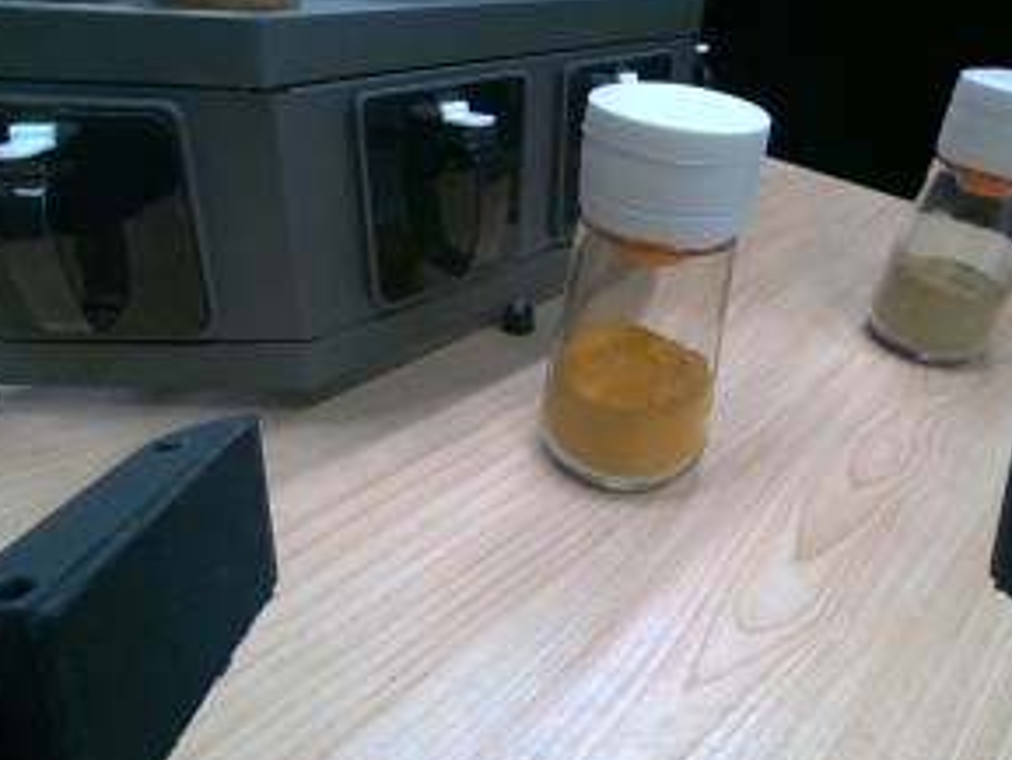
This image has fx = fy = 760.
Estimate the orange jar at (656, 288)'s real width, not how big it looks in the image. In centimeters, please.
5.8 centimeters

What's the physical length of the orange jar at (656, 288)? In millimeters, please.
147 millimeters

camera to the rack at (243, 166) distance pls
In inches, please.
10.3 inches

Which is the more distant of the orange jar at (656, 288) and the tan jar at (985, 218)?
The tan jar

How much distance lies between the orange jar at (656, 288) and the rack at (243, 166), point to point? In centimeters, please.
14.8 centimeters

